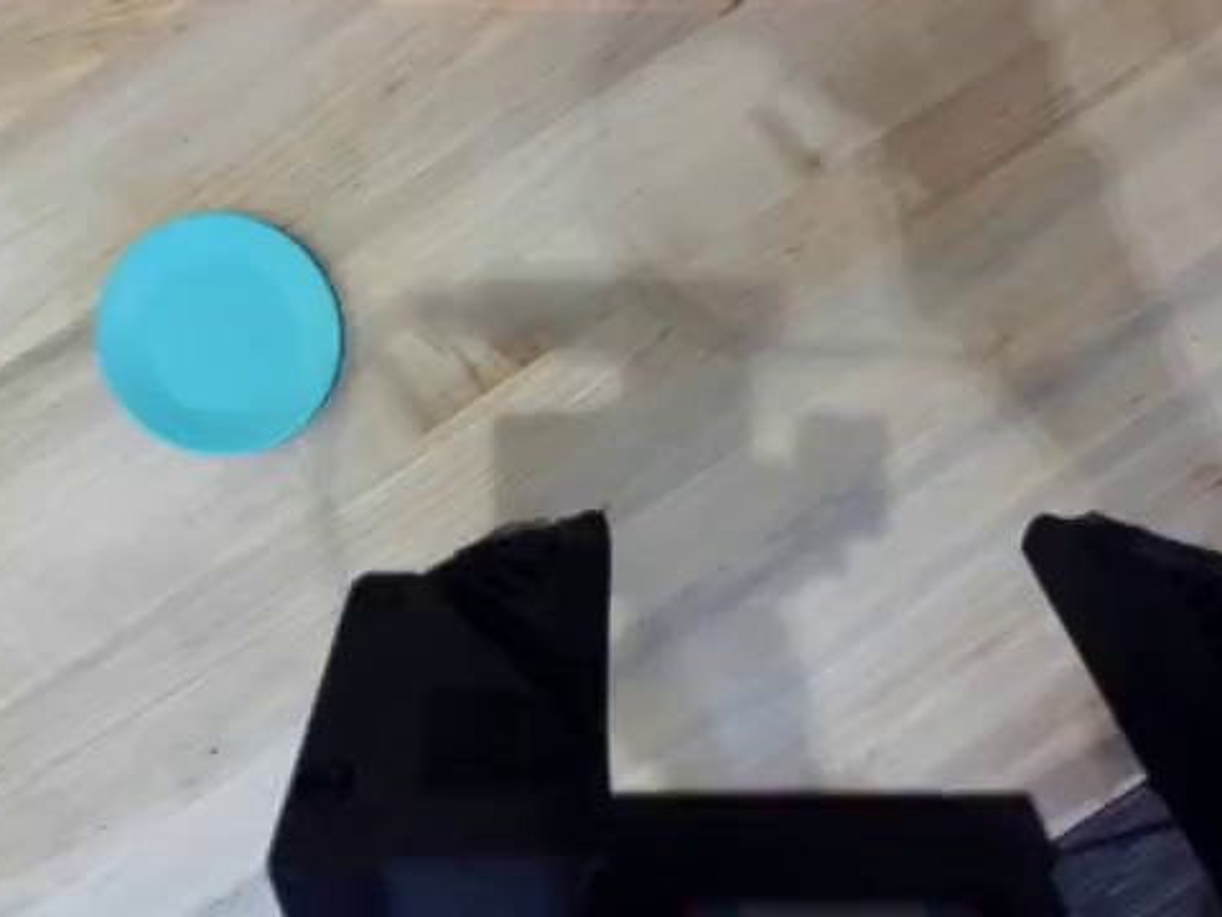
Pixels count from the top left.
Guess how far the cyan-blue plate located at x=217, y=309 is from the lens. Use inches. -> 17.5 inches
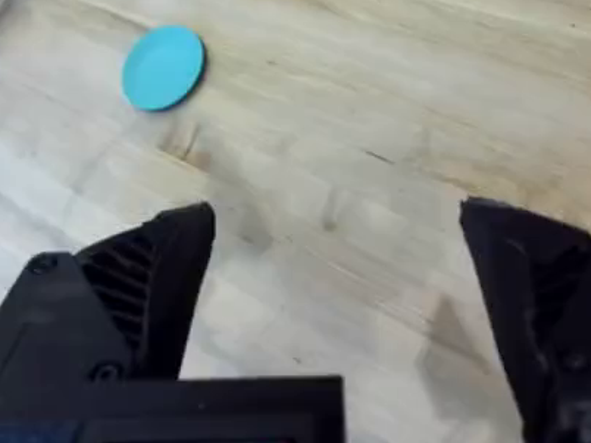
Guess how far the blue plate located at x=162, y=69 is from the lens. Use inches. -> 26.0 inches
